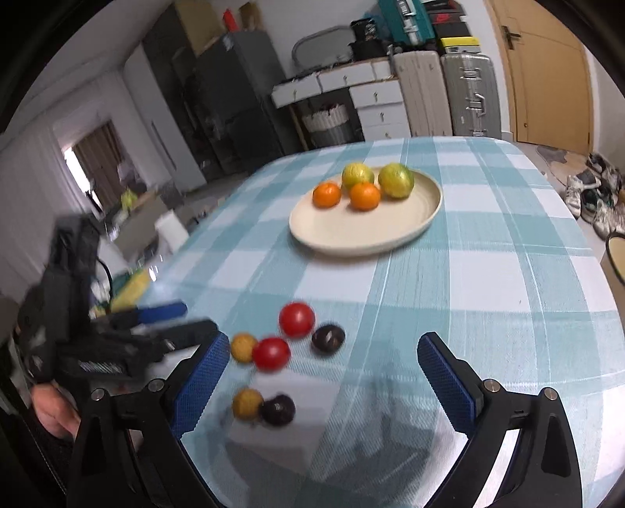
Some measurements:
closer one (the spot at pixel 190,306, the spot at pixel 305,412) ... the spot at pixel 305,412
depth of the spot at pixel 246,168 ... 2389 millimetres
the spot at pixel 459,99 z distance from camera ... 1217 millimetres
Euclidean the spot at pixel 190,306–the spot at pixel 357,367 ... 250 millimetres
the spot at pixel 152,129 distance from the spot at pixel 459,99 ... 3680 millimetres
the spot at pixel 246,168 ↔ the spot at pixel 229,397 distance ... 2643 millimetres
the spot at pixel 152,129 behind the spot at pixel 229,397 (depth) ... 2122 millimetres
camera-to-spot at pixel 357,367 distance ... 179 millimetres
